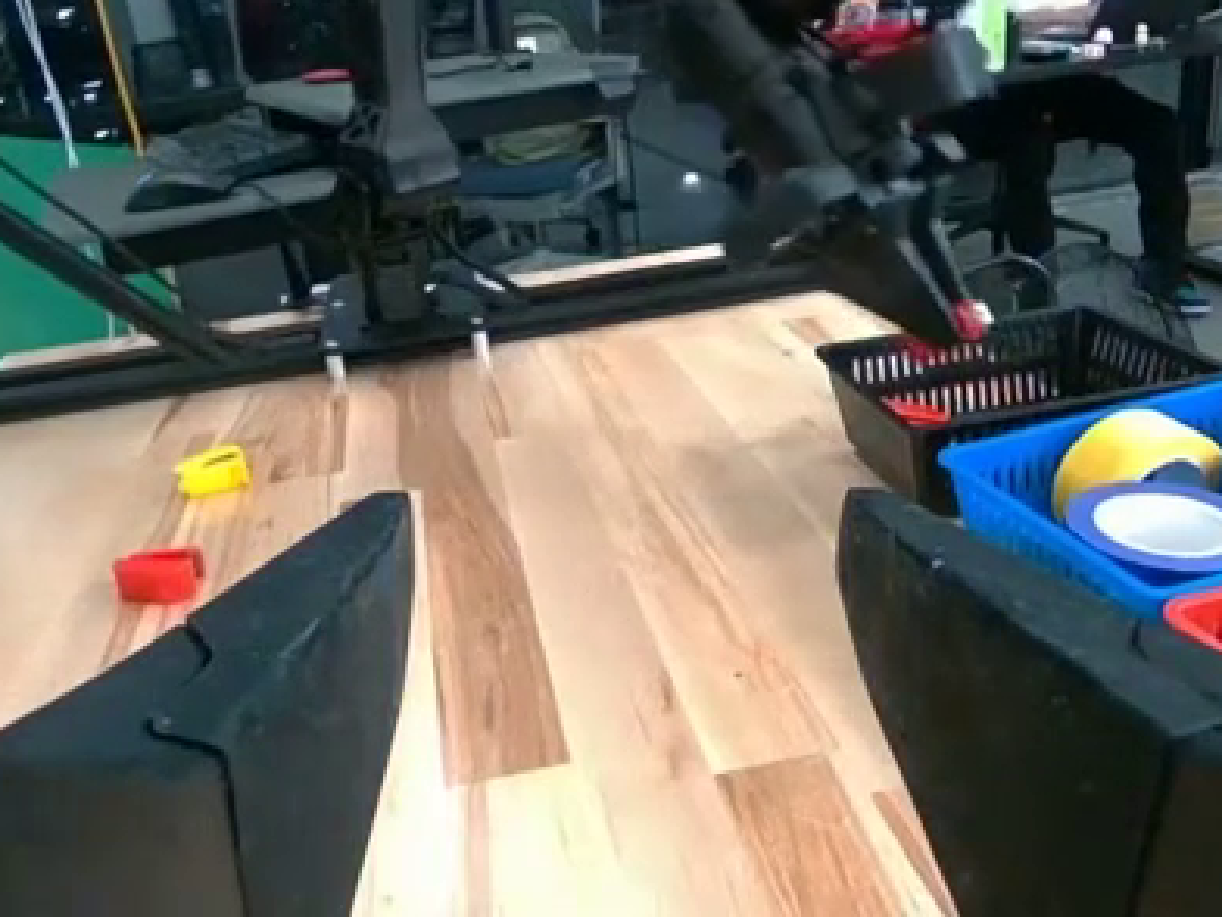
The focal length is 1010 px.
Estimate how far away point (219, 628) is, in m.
0.074
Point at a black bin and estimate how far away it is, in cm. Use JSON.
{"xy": [1064, 360], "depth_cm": 53.7}
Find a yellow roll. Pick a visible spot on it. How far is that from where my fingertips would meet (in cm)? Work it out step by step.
Where the fingertips would meet: at (643, 533), depth ~ 10.9 cm
Yellow roll: at (1139, 438), depth ~ 38.3 cm
Ahead = object depth - fingertip depth = 38.3 - 10.9 = 27.4 cm
Right of the fingertips ~ 21.7 cm
Down from the fingertips ~ 1.1 cm
Total distance = sqrt(ahead**2 + right**2 + down**2) = sqrt(27.4**2 + 21.7**2 + 1.1**2) = 35.0 cm
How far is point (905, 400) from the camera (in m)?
0.531
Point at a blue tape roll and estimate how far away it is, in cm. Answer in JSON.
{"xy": [1167, 528], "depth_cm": 33.9}
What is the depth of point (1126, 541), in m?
0.338
